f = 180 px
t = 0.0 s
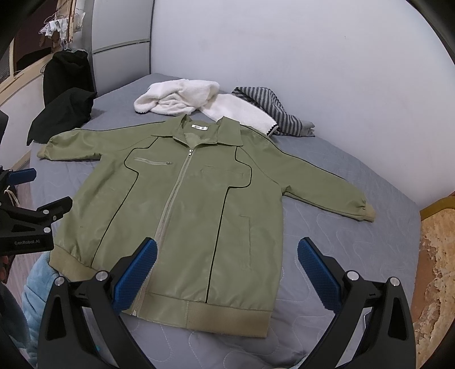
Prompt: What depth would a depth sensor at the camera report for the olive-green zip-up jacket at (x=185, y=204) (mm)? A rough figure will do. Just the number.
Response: 413

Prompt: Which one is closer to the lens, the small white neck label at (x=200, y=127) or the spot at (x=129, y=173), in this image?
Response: spot at (x=129, y=173)

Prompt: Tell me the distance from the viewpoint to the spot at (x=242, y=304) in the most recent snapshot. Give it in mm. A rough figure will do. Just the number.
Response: 274

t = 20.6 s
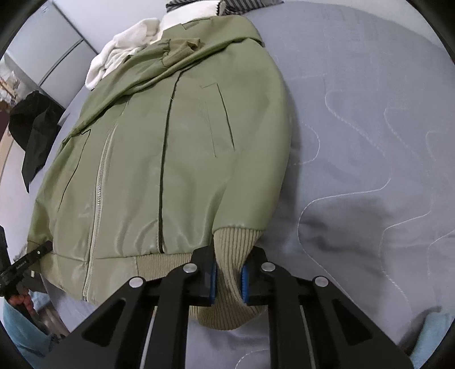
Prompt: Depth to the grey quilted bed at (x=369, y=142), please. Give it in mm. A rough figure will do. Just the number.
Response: 124

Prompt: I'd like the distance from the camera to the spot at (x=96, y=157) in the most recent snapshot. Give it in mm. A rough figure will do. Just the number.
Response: 239

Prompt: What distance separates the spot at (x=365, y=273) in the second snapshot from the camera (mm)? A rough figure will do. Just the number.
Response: 91

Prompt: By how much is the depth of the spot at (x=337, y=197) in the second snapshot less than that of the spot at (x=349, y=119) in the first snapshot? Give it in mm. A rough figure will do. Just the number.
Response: 488

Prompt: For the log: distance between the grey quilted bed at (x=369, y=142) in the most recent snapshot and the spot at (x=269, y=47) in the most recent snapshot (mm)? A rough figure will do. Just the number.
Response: 229

